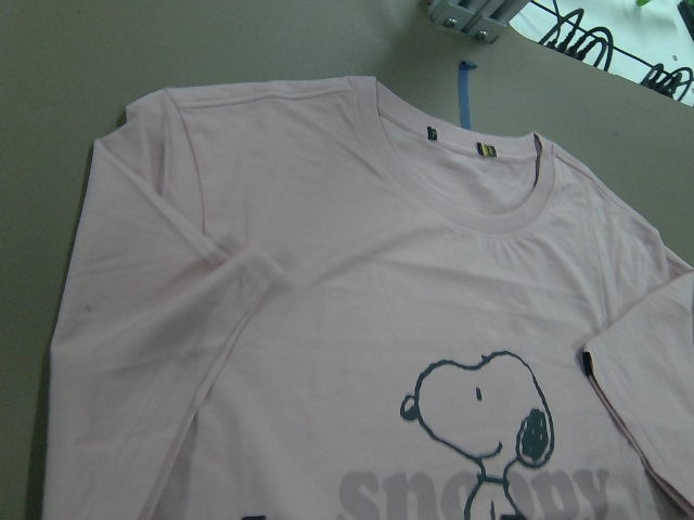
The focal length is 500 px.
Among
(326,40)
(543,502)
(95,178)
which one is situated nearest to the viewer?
(95,178)

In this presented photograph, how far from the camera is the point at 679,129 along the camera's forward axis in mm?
547

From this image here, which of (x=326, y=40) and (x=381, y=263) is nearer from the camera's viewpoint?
(x=381, y=263)

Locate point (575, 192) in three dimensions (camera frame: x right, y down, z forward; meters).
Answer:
(0.198, -0.062, 0.439)

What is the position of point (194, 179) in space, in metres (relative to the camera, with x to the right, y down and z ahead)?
(-0.089, -0.049, 0.294)

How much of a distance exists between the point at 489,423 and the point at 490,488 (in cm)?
3.9

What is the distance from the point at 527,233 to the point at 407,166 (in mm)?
114

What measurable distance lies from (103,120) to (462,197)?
0.245 m

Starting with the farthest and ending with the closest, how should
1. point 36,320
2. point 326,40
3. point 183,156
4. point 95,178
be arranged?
point 326,40, point 183,156, point 95,178, point 36,320

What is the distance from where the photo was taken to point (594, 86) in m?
0.501

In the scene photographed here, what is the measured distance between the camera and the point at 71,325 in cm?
24.4

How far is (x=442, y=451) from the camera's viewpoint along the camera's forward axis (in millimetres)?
310

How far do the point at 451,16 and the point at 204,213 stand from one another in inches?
10.59

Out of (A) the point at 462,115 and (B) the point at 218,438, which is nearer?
(B) the point at 218,438

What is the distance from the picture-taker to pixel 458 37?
1.413 feet

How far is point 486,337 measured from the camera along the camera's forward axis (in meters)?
0.350

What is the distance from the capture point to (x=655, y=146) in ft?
1.695

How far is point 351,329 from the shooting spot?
0.308 metres

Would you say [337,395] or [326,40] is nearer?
[337,395]

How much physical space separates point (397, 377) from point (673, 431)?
25.3cm

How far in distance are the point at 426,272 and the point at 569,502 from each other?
182 mm

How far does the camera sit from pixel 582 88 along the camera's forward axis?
1.610 feet

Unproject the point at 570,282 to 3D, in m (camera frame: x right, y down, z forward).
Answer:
(0.178, 0.015, 0.403)
